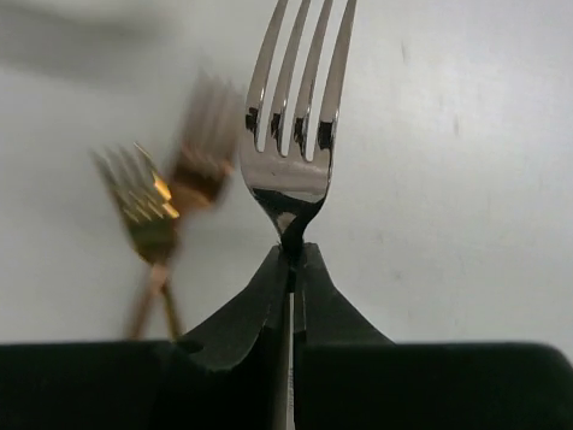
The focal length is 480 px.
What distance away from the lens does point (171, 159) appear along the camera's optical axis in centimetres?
20.9

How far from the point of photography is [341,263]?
0.217 meters

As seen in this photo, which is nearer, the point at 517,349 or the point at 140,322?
the point at 517,349

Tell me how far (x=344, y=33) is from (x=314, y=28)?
0.013 metres

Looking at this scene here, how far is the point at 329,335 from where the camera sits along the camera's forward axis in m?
0.079

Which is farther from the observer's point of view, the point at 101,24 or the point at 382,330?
the point at 382,330

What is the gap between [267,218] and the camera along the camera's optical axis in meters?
0.215

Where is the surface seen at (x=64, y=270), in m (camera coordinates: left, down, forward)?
(0.099, 0.025, 0.219)

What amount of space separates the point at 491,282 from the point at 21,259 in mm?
215

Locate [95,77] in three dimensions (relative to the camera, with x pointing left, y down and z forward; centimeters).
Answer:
(8.1, -5.9, 20.5)

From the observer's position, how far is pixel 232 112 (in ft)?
0.674

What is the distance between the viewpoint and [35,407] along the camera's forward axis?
0.033 m

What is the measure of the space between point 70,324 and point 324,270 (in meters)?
0.155

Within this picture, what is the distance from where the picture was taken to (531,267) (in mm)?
219

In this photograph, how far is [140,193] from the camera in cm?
21.0

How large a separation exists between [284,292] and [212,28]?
0.140 meters

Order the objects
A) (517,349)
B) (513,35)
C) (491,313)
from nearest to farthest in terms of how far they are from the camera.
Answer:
1. (517,349)
2. (513,35)
3. (491,313)

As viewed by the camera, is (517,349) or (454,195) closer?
(517,349)

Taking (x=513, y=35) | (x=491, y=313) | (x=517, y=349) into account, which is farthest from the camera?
(x=491, y=313)

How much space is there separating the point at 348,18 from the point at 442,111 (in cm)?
5.8

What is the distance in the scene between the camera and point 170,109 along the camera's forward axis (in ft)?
0.679

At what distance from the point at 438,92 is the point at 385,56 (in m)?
0.029

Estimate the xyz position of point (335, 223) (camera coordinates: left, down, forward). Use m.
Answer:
(-0.022, 0.004, 0.215)
